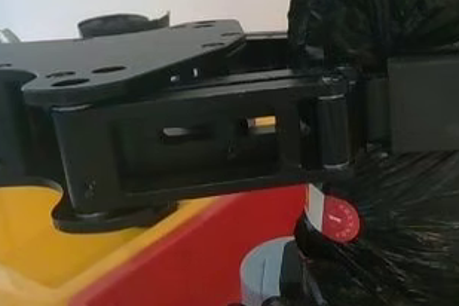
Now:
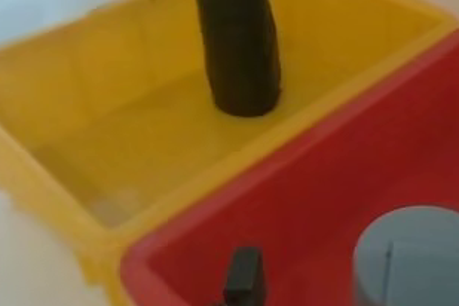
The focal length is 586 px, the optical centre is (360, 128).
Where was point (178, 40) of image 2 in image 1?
hidden
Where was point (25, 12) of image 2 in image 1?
out of view
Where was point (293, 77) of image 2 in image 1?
hidden
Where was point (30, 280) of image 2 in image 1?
out of view
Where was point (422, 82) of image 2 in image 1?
hidden
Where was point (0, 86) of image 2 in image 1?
out of view
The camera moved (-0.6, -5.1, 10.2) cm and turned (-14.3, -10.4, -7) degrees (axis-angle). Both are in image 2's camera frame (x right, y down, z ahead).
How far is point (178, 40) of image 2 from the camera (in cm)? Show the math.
Same point in image 1: hidden, so can't triangulate
Depth by eye ≈ 42.0 cm
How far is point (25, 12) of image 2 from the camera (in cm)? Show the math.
Same point in image 1: out of view, so can't triangulate
Depth by eye ≈ 53.0 cm
